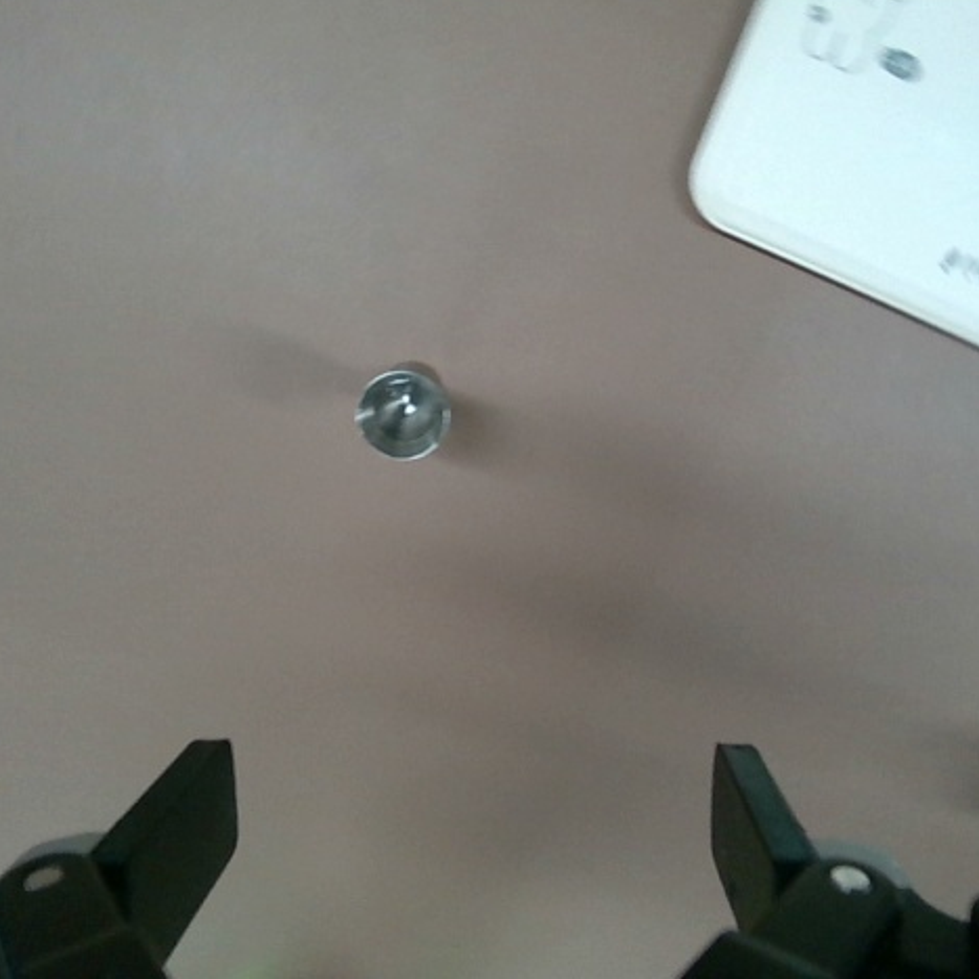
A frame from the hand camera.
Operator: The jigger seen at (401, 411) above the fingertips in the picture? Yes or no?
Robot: yes
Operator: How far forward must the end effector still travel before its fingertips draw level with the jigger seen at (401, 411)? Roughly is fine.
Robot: approximately 28 cm
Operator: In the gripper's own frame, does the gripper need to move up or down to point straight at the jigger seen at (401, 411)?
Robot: up
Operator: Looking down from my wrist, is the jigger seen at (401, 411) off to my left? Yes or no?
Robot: yes
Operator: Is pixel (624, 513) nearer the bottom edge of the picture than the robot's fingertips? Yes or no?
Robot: no
